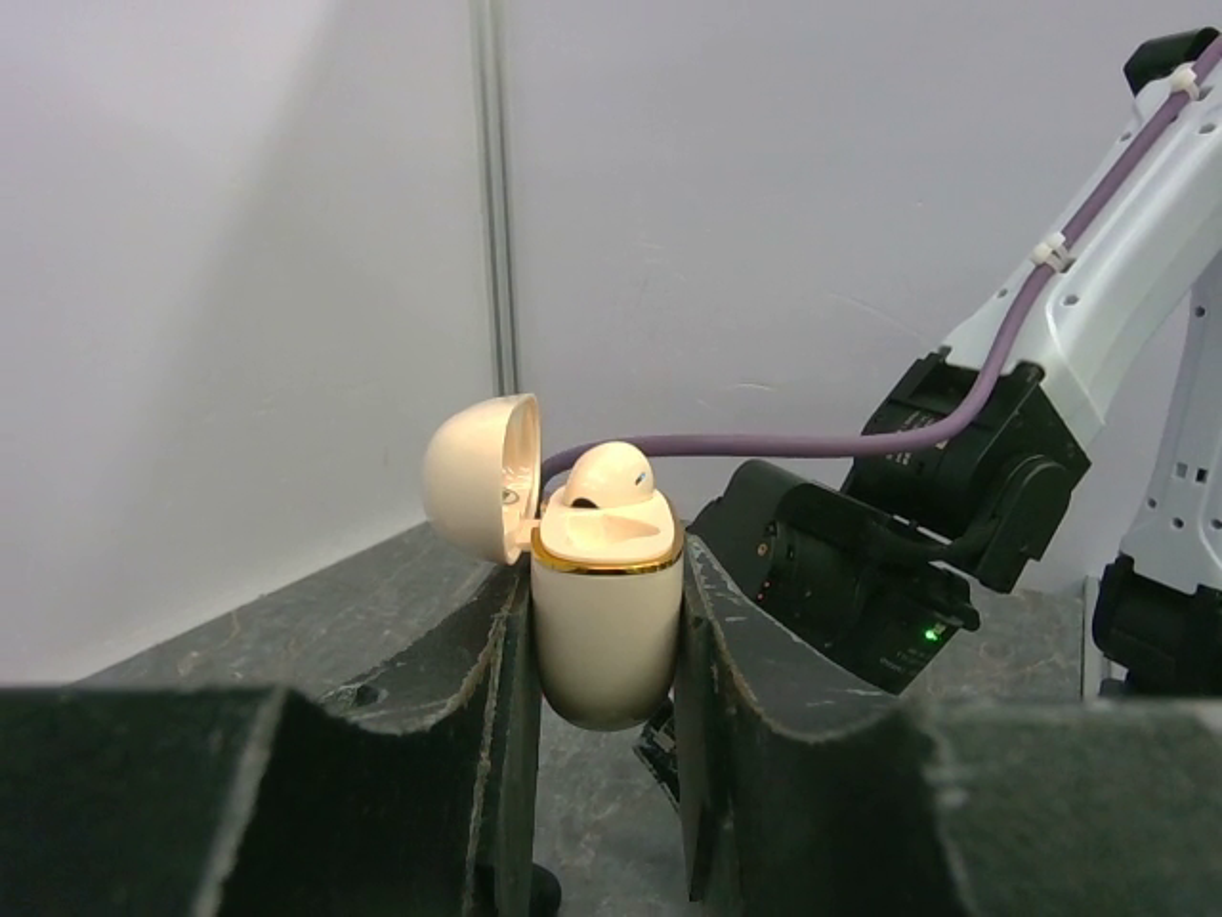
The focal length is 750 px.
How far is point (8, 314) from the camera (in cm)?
56.2
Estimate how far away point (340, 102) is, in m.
0.77
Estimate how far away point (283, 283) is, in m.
0.75
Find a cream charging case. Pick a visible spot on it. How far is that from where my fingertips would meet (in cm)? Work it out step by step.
Where the fingertips would meet: at (614, 556), depth ≈ 14.9 cm
Cream charging case: at (604, 564), depth ≈ 10.3 cm
Ahead = object depth - fingertip depth = 10.3 - 14.9 = -4.6 cm
Right of the fingertips ≈ -0.1 cm
Down from the fingertips ≈ -0.5 cm
Distance = √(ahead² + right² + down²) = √((-4.6)² + (-0.1)² + (-0.5)²) = 4.6 cm
